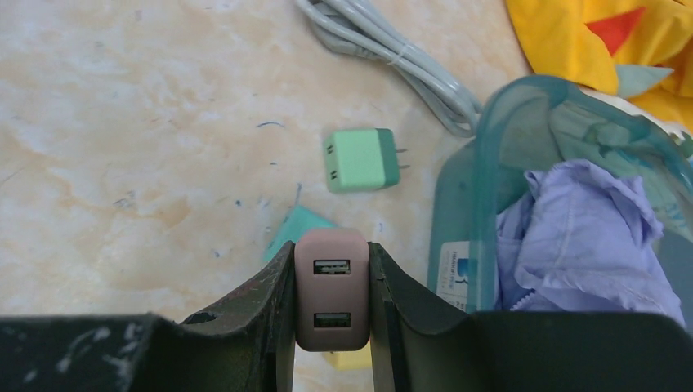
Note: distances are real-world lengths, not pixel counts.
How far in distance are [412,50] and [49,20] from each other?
0.739 ft

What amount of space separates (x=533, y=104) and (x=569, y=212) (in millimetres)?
88

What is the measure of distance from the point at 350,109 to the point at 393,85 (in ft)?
0.16

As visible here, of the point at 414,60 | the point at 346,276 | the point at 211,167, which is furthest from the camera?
the point at 414,60

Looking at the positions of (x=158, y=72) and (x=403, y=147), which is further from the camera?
(x=403, y=147)

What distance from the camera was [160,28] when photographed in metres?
0.22

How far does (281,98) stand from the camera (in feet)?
0.82

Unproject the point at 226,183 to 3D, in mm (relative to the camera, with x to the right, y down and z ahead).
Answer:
(-77, -10, 225)

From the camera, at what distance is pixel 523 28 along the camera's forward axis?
355mm

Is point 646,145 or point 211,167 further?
point 646,145

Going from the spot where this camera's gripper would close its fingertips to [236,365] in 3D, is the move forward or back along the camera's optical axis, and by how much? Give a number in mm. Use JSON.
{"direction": "back", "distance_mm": 97}

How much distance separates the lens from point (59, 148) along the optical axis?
0.629ft

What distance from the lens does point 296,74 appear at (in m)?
0.26

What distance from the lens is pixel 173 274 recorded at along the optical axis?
0.671 ft

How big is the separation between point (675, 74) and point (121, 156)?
17.74 inches

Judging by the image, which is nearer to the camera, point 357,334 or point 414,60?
point 357,334

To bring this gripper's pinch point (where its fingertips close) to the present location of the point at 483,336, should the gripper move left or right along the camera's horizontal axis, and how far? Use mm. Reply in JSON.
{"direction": "right", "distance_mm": 17}

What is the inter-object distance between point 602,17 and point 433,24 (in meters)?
0.16

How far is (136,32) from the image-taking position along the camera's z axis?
217 millimetres

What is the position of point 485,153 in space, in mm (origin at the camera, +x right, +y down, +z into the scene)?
(83, -27, 211)

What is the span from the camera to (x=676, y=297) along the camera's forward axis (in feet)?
0.71

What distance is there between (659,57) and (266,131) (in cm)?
35.0

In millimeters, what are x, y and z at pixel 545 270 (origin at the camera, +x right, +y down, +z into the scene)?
(133, 49, 235)

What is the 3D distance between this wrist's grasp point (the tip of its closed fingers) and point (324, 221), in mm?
75

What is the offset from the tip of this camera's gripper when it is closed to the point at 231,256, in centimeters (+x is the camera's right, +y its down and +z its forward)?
(-6.8, 1.6, 7.0)

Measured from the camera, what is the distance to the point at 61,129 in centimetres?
19.4

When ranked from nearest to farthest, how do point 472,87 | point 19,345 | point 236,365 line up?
point 19,345 < point 236,365 < point 472,87
